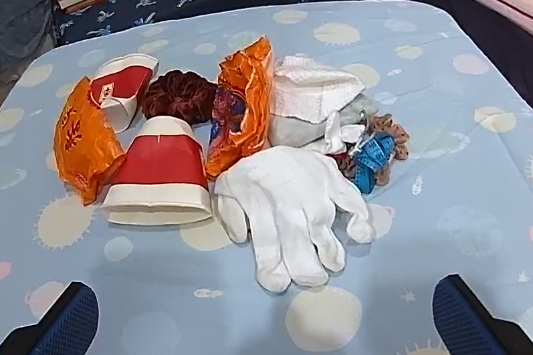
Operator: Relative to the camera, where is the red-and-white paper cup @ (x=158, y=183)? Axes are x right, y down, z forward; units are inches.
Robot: [-3.2, 0.7, 12.4]
